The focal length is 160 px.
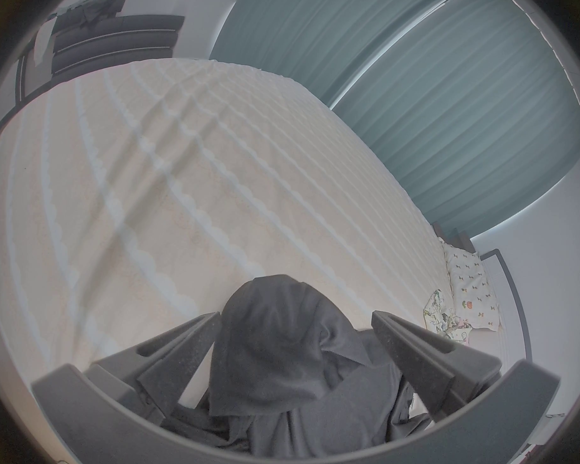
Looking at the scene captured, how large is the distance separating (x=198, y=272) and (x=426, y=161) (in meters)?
1.606

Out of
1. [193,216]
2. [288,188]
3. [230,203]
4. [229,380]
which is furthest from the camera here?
[288,188]

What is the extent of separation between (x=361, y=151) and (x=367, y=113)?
655mm

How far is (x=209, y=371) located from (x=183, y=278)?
9.0 centimetres

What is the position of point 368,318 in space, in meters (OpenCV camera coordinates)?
(0.134, 0.148, 0.245)

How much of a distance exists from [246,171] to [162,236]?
6.20 inches

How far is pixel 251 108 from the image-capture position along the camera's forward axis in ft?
1.182

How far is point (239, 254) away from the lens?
0.182m

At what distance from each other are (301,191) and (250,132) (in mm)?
166

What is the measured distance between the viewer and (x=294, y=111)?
50.9 cm

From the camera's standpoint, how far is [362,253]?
0.319m

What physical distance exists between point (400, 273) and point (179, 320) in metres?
0.475

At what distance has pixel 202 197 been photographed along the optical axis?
188mm

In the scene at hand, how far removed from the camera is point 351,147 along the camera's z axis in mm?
662

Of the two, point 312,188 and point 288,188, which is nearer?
point 288,188

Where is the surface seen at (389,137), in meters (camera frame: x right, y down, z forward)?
(0.794, -0.767, 1.081)

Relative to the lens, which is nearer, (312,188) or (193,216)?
(193,216)

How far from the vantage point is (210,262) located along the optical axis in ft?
0.527

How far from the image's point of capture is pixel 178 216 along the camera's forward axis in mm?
162

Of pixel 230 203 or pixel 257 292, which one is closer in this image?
pixel 257 292

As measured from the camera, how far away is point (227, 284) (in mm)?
160

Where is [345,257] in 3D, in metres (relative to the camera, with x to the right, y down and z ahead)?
(0.100, 0.045, 0.284)

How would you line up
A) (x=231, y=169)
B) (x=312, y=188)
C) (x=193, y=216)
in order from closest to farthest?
(x=193, y=216) < (x=231, y=169) < (x=312, y=188)
